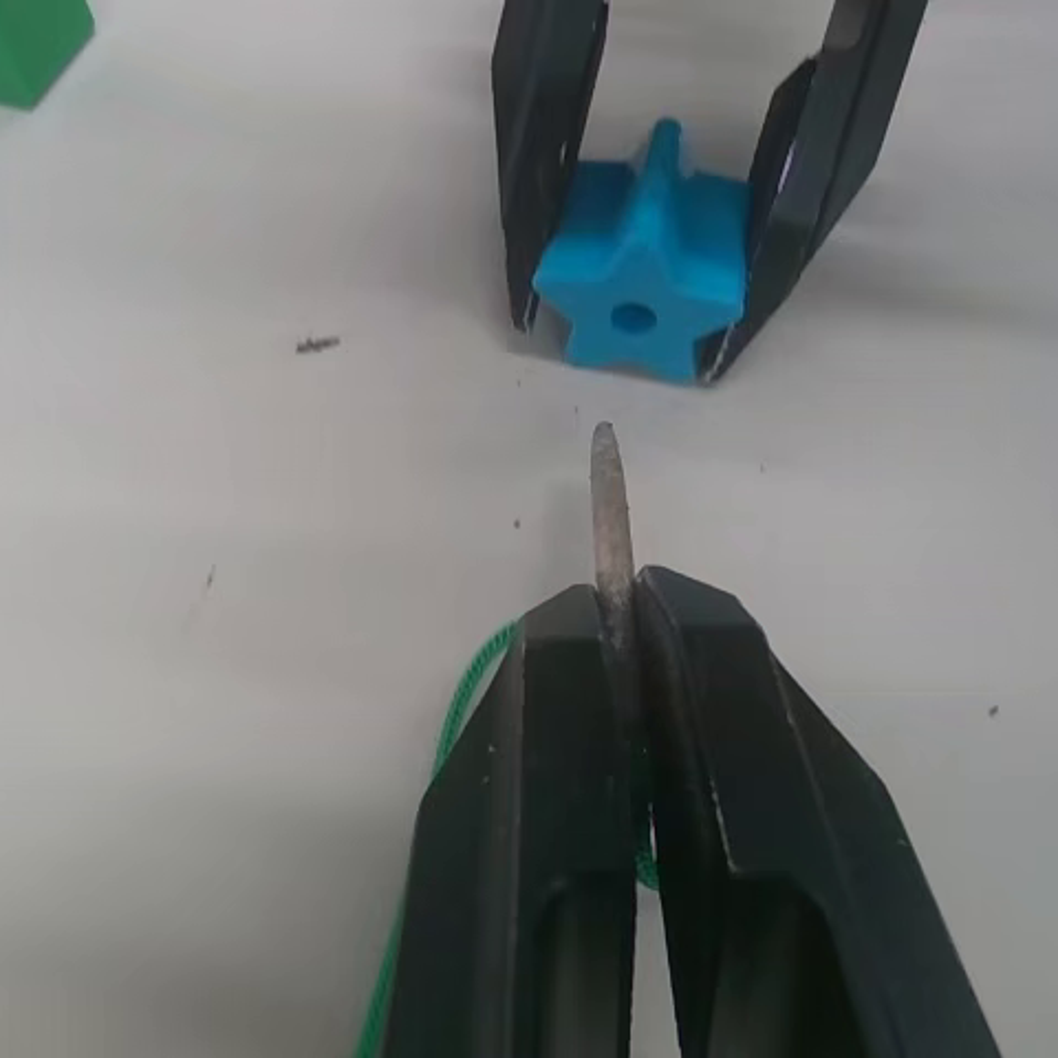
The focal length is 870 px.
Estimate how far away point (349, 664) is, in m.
0.114
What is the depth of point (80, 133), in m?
0.170
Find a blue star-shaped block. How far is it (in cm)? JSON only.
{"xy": [642, 265], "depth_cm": 12.4}
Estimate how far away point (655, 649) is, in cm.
7.9
